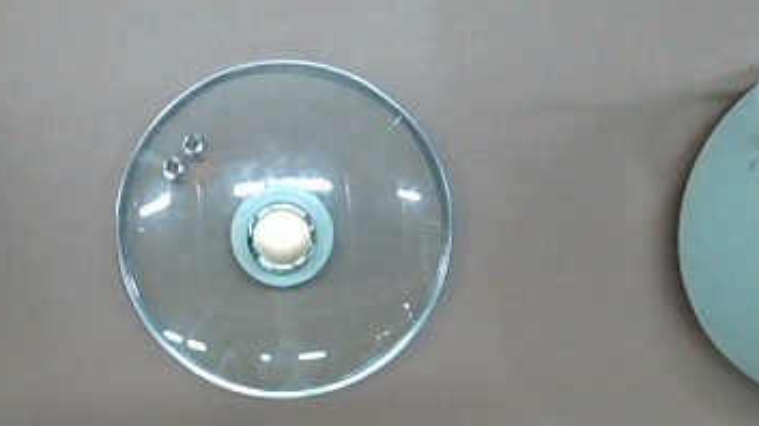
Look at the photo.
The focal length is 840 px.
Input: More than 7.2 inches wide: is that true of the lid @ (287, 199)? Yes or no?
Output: yes
